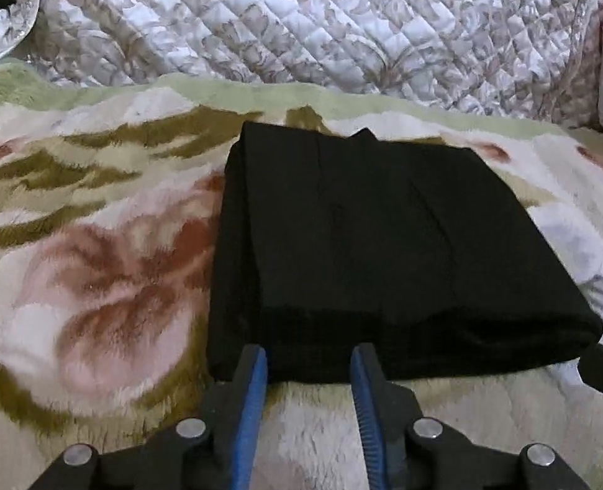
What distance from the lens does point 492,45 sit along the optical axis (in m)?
0.418

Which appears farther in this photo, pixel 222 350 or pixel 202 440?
pixel 222 350

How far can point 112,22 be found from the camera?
0.355m

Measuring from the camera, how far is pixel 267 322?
146 millimetres

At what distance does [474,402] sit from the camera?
160 millimetres

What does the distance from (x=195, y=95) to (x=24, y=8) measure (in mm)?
281

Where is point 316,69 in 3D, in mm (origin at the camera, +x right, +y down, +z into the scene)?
(18, -212, 426)

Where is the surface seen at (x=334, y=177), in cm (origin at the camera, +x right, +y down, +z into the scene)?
(2.1, -4.2, 23.7)

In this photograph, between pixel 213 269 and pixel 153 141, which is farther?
pixel 153 141

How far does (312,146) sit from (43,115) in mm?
291

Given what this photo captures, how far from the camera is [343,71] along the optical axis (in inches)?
16.90

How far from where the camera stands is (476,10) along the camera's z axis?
0.378 m

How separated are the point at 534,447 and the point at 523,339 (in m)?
0.114

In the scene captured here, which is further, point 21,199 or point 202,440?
point 21,199

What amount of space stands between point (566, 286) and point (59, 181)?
1.109ft

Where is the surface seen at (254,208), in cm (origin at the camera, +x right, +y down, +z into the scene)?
(-2.5, -2.0, 20.3)

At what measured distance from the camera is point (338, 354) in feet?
0.513

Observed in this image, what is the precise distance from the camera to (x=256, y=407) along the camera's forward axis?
0.095 metres

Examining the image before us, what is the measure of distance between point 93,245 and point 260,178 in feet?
0.384

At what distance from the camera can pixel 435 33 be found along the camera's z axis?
40.0 centimetres

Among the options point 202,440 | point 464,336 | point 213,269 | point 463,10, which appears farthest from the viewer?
point 463,10

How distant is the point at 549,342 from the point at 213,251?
0.632ft

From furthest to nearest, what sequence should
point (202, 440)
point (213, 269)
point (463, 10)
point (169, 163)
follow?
1. point (463, 10)
2. point (169, 163)
3. point (213, 269)
4. point (202, 440)
